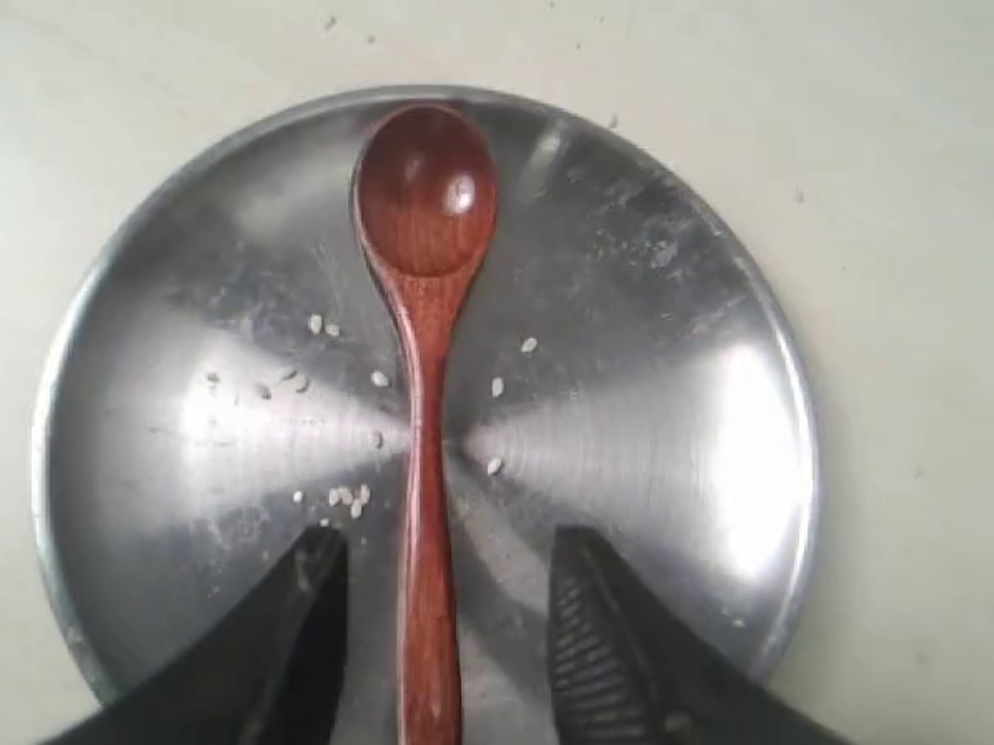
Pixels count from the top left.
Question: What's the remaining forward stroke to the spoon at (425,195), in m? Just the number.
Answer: 0.115

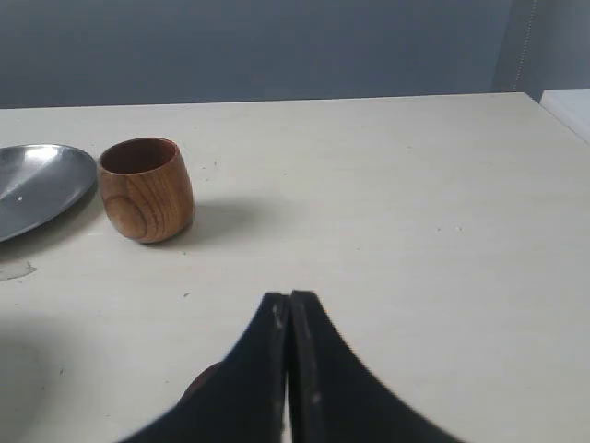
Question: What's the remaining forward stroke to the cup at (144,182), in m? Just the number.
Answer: 0.241

